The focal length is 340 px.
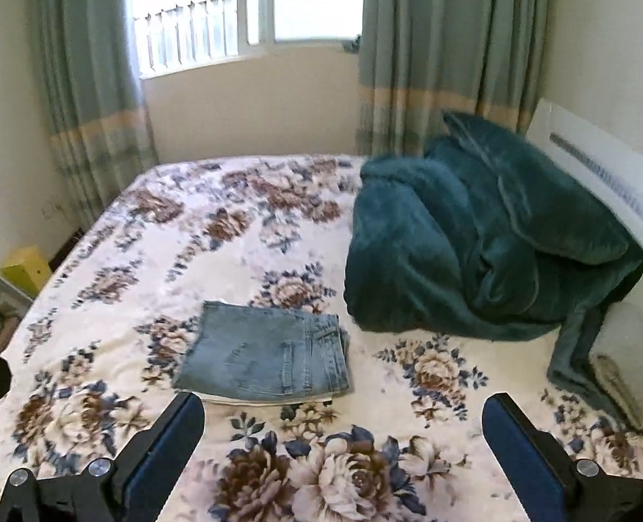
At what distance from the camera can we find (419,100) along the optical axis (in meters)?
1.483

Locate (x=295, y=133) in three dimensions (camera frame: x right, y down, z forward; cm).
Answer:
(-14.4, -69.6, 172.5)

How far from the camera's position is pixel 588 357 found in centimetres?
56.0

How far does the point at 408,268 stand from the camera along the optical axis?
712 mm

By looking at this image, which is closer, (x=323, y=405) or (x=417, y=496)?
(x=417, y=496)

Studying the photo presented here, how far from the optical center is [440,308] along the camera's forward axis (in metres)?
0.712

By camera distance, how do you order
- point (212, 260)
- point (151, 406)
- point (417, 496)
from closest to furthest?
point (417, 496), point (151, 406), point (212, 260)

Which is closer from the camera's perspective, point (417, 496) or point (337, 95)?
point (417, 496)

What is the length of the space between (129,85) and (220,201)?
3.511ft

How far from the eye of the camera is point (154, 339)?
734 mm

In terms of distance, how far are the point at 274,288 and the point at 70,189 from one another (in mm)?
2019

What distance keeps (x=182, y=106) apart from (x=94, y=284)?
121.1 cm

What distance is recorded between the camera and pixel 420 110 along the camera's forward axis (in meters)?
1.510

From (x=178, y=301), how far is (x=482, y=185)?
87.0 cm

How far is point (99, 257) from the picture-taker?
1.030 m

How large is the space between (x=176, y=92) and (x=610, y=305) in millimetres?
2157

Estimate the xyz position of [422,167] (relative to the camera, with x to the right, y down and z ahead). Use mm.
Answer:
(310, -298, 989)

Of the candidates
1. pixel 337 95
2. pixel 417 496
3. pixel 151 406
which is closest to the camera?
pixel 417 496

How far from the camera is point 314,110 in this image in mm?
1643

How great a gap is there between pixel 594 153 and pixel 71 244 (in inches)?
121.66

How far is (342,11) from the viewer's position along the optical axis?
1396 mm

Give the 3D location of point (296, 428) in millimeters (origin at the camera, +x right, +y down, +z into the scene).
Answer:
(-50, 314, 574)
